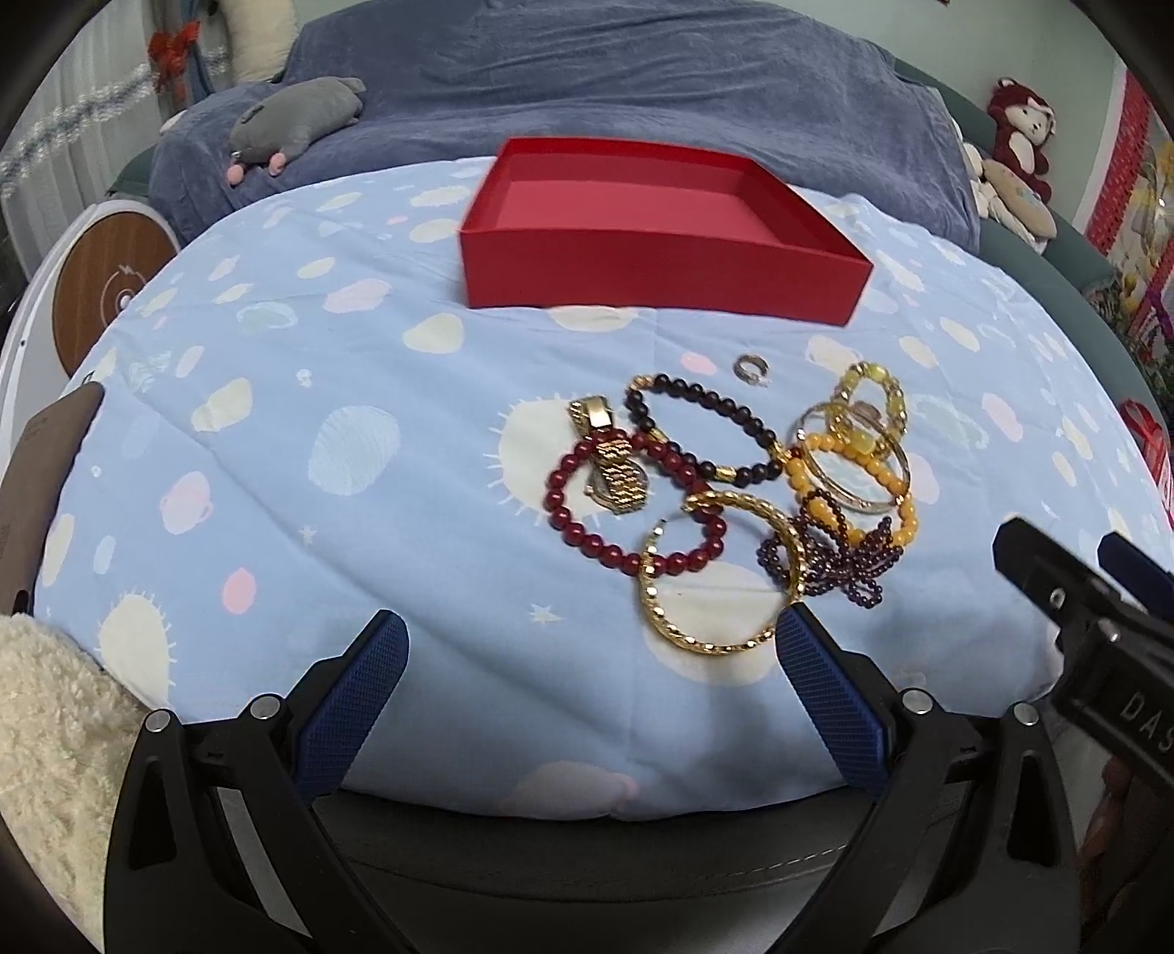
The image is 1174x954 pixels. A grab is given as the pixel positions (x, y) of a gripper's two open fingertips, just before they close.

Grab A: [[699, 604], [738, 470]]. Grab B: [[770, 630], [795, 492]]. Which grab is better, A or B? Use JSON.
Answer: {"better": "A", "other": "slips"}

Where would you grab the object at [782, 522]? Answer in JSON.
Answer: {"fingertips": [[732, 579], [756, 488]]}

